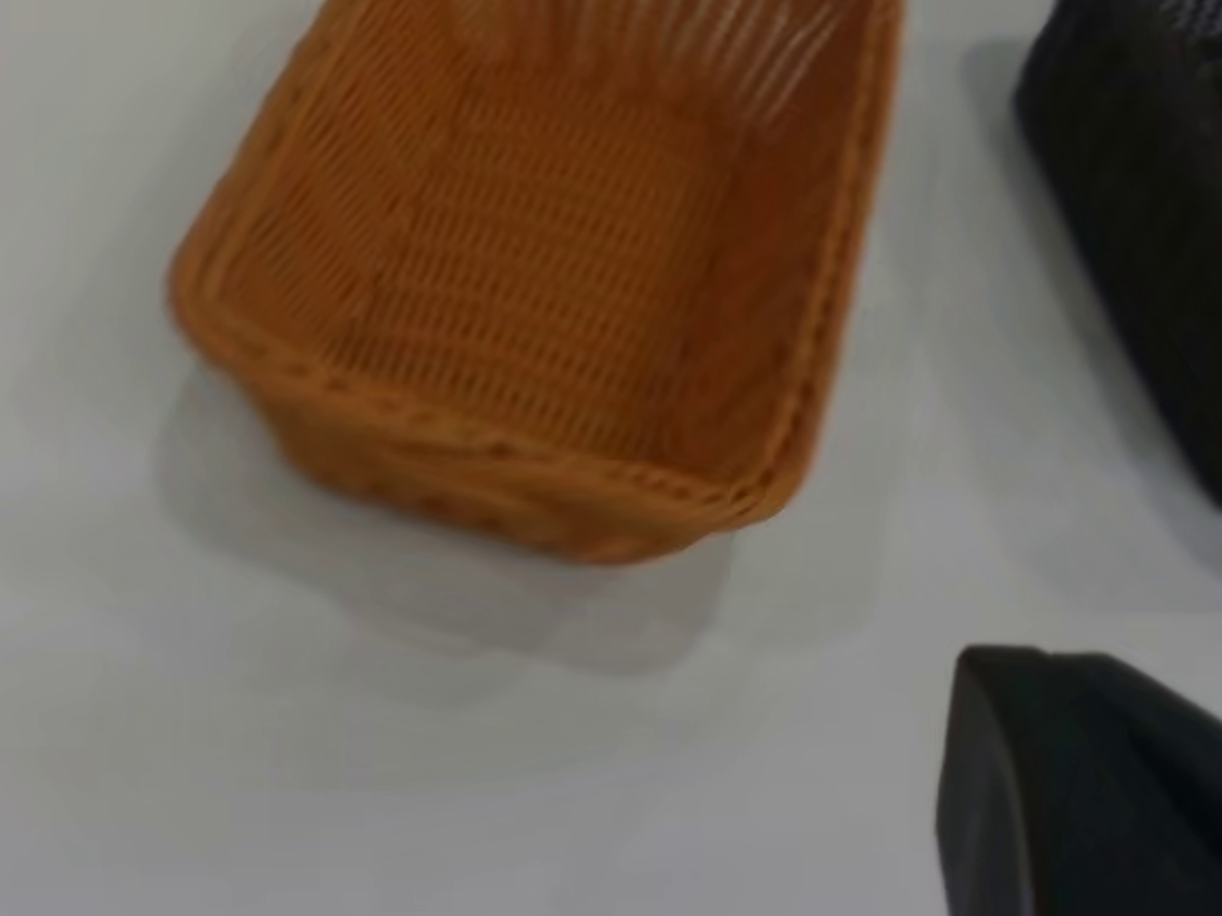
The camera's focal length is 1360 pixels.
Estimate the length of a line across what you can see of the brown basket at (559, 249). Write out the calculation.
Actual span ≈ 20.1 cm
Edges: (259, 116), (853, 280)
Span in the image = √((853 - 259)² + (280 - 116)²) = 616 px
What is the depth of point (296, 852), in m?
0.407
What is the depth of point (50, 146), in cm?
54.0
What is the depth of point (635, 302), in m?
0.532
